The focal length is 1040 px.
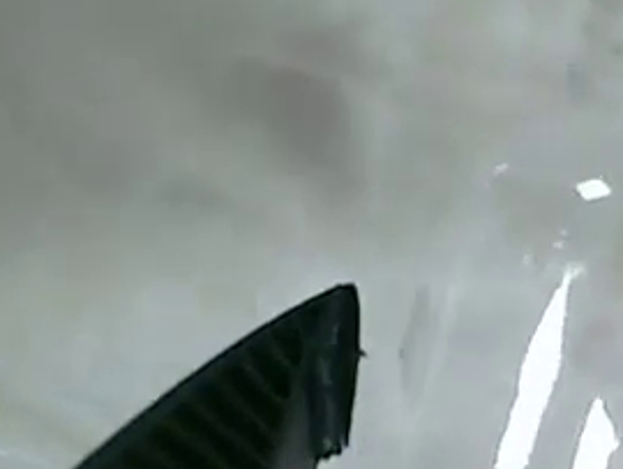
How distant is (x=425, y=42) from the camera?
5.51 inches

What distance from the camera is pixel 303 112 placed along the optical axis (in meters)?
0.145

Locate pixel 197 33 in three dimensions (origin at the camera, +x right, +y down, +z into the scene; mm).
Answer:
(-15, -27, 143)

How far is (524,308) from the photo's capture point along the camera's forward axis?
0.154m

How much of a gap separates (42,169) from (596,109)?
0.078 m

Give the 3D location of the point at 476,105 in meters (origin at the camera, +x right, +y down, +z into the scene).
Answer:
(0.023, -0.018, 0.142)

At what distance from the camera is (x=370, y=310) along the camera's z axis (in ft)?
0.513

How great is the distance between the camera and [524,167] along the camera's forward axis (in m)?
0.145

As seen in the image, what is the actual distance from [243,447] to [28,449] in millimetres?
73

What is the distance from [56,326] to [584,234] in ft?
0.261

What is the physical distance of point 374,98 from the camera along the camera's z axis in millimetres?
143

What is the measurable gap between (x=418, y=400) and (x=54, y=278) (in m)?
0.058

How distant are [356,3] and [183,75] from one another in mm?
26

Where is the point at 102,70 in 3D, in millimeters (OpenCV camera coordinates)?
(-28, -22, 146)

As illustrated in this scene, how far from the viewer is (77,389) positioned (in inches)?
6.53

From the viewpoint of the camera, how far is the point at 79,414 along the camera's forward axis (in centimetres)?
16.8

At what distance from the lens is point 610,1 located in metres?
0.135

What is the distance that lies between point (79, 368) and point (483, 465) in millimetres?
64
